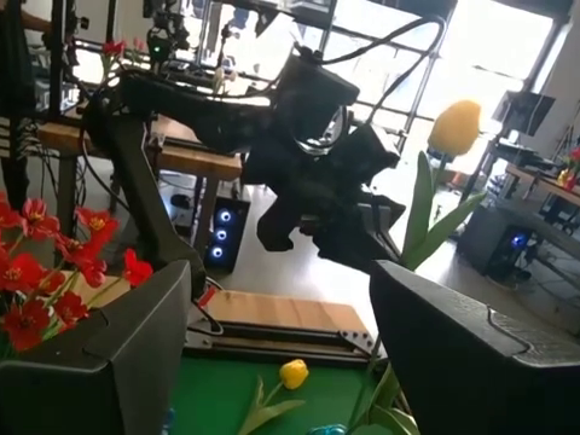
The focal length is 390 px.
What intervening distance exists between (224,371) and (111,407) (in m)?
0.574

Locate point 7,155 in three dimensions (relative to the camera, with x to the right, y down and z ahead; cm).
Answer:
(-113.2, -25.0, 145.6)

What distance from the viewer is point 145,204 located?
54.6cm

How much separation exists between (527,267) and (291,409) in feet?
11.239

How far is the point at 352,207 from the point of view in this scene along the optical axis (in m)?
0.351

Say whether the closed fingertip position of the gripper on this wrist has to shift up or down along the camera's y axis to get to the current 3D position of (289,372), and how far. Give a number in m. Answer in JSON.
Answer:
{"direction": "down", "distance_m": 0.212}

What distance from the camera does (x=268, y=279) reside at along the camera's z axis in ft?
7.875

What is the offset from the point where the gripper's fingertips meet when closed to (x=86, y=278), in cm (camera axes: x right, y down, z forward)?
(-14.1, 2.5, 14.9)

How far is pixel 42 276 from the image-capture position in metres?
0.255

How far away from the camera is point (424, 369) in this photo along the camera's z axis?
0.085 meters

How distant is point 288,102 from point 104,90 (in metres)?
0.305

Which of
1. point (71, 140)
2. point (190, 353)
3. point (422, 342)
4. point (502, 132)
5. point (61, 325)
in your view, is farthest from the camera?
point (502, 132)

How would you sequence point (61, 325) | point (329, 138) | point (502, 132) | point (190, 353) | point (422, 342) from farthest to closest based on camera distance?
1. point (502, 132)
2. point (190, 353)
3. point (329, 138)
4. point (61, 325)
5. point (422, 342)

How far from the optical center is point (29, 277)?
25.0 cm

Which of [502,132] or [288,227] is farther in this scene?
[502,132]

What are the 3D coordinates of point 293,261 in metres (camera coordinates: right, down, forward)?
(0.014, 0.301, 2.706)

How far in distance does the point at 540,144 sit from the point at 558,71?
31.11 inches

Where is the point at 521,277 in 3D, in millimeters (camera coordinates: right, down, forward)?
(1842, 478, 3306)

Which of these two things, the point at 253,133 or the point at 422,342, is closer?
the point at 422,342

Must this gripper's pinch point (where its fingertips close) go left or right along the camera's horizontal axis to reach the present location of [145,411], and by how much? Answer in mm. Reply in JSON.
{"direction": "left", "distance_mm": 26}

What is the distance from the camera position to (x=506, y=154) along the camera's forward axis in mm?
3720

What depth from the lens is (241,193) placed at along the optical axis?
2.254 m

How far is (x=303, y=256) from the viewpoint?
9.232 ft

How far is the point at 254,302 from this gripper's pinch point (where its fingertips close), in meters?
0.669

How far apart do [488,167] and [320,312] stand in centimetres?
369.9

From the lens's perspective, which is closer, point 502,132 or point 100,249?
point 100,249

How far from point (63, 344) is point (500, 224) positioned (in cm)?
360.7
